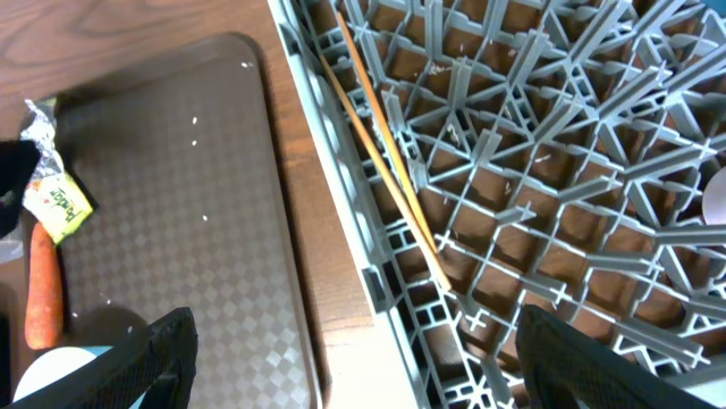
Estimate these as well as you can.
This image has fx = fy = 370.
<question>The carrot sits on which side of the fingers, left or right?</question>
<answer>left</answer>
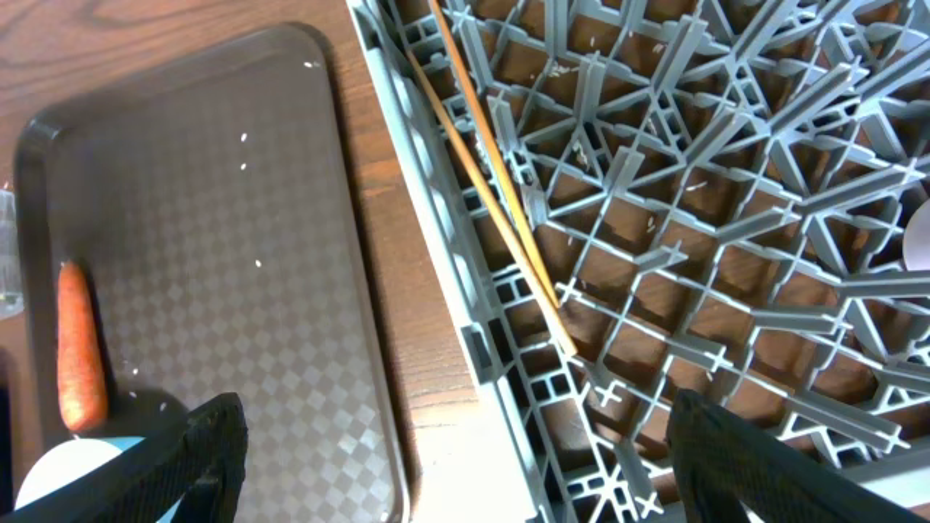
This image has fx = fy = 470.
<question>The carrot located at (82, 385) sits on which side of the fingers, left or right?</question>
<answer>left</answer>
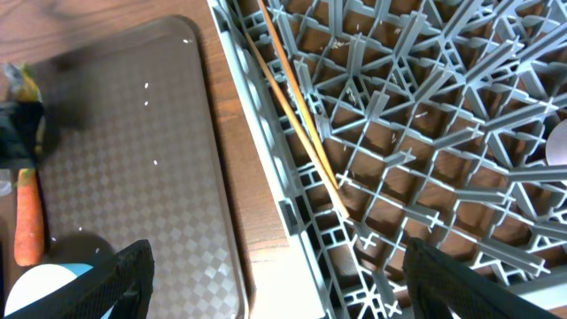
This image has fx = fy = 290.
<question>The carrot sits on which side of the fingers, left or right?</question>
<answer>left</answer>
